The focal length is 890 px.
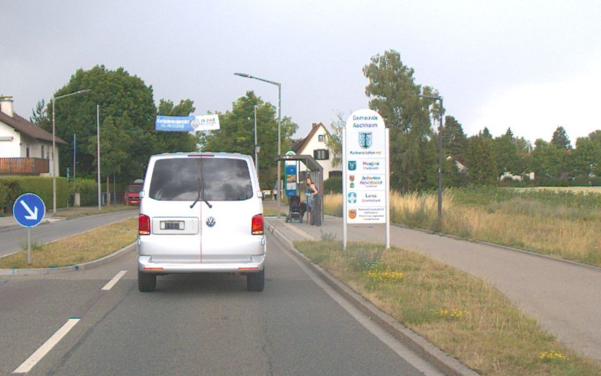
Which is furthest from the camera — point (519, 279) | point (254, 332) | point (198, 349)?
point (519, 279)

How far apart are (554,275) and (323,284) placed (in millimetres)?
3730

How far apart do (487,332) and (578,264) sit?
8703mm

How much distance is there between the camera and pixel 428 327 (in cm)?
902

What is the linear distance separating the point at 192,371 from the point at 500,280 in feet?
24.4

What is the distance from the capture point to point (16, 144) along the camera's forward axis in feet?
241

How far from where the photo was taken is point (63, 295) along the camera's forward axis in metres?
12.3

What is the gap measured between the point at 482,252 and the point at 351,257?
471 cm

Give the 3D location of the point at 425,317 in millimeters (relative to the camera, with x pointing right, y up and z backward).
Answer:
(1292, -1291, -9432)

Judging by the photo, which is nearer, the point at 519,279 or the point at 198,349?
the point at 198,349

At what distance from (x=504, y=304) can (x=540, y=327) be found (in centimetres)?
166

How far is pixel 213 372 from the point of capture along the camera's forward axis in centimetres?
734

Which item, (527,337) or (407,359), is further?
(527,337)

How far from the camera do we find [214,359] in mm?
7865

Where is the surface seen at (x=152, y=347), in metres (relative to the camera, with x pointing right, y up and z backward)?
(-1.44, -1.48, -8.59)

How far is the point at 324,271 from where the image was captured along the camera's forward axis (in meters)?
15.1

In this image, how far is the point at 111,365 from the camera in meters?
7.53

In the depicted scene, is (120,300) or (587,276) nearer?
(120,300)

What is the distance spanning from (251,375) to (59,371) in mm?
1599

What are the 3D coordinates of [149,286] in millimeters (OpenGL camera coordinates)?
(-2154, -1345, -12580)

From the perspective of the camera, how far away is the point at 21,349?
8.25m

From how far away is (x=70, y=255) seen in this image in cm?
1823

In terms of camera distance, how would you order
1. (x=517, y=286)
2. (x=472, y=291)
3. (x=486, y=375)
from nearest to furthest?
(x=486, y=375)
(x=472, y=291)
(x=517, y=286)
